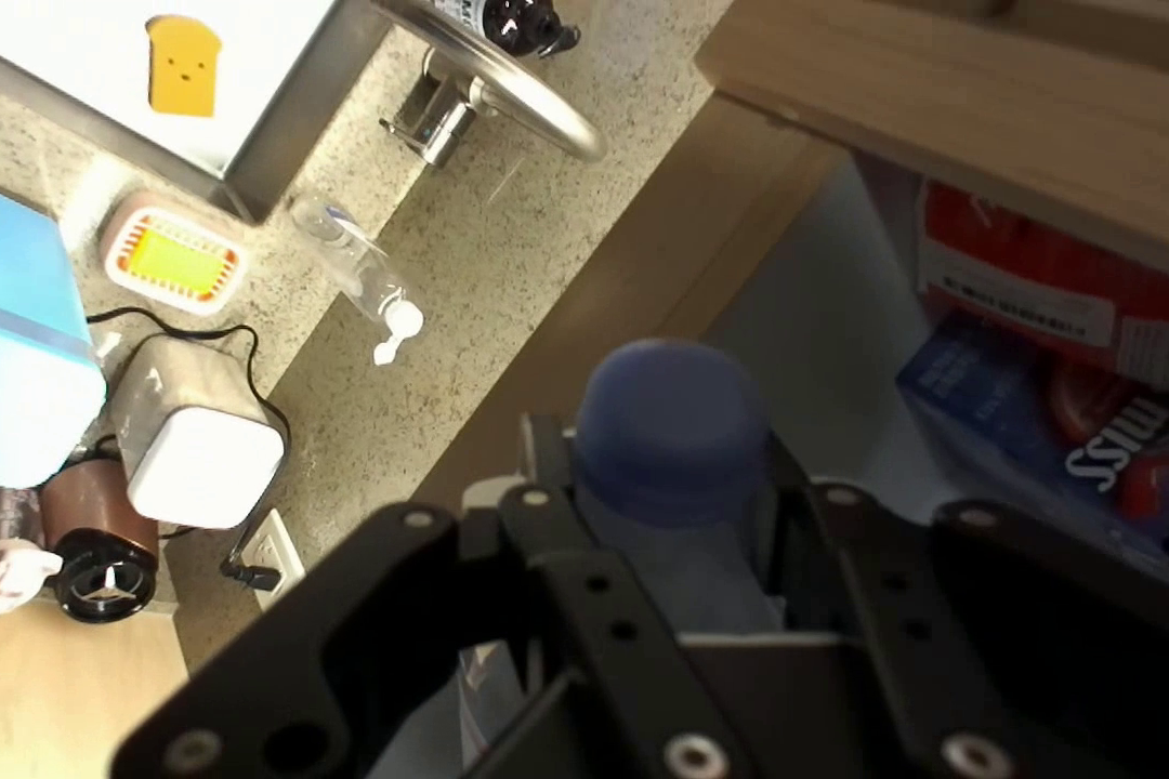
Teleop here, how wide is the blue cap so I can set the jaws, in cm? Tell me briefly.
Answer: That'd be about 3.6 cm.
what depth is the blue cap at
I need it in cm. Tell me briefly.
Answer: 15.1 cm, roughly.
